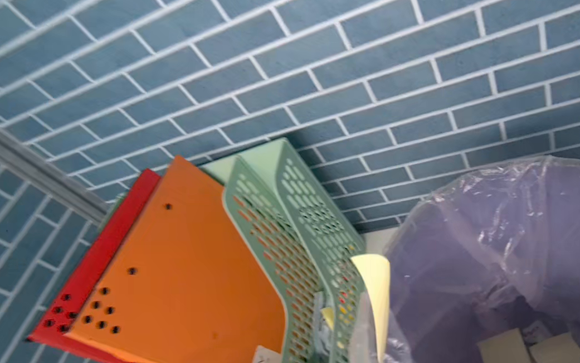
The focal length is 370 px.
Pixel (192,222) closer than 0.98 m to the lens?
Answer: Yes.
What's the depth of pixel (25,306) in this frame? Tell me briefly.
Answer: Somewhere near 0.745 m.
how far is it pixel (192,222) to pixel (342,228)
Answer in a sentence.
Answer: I get 0.223 m.
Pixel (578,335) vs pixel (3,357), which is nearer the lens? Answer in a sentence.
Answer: The closer one is pixel (578,335).
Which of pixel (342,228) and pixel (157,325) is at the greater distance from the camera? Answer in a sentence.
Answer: That's pixel (342,228).
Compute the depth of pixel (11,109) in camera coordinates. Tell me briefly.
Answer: Roughly 0.673 m.
